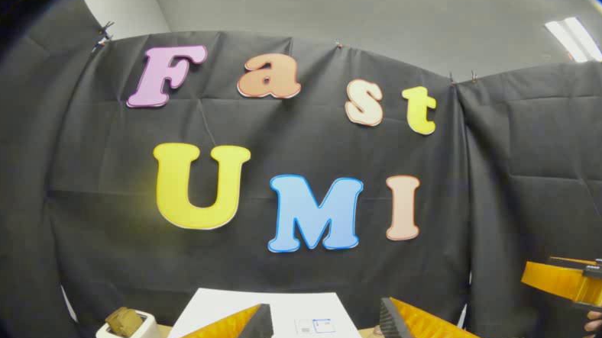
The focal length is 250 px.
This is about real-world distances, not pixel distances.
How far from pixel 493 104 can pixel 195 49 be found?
1.516 m

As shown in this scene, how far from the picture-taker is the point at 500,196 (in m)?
0.833

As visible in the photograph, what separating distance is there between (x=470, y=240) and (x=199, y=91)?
1446mm

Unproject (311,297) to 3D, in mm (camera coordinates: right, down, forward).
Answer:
(22, 426, 618)

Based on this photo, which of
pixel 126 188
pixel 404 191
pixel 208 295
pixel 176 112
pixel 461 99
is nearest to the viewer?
pixel 208 295

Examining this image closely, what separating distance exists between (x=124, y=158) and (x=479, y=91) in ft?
5.837

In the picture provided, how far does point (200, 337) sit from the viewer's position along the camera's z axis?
9.1 centimetres

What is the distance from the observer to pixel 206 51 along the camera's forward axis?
3.050 feet

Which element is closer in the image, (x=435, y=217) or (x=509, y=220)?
(x=509, y=220)

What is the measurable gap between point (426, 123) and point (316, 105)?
1.929 feet

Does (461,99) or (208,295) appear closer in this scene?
(208,295)

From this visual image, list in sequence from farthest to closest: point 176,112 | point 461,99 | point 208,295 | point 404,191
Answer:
point 461,99, point 404,191, point 176,112, point 208,295

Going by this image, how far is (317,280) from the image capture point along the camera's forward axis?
0.865m

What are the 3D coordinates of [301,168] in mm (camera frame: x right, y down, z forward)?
(1, -4, 927)

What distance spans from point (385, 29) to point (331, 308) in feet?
7.698

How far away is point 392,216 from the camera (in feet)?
3.196

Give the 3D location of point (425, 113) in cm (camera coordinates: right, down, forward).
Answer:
(64.3, -35.1, 112.9)

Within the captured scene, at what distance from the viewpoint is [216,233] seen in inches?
31.74

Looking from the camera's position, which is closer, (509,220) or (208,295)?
(208,295)

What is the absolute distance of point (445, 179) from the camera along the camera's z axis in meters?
1.070

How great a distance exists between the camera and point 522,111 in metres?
0.798

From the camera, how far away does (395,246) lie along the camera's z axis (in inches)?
37.75

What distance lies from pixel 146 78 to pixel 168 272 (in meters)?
0.895
